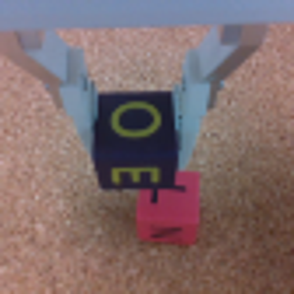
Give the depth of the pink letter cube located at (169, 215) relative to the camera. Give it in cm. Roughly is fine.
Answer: The photo places the pink letter cube located at (169, 215) at a depth of 20 cm.
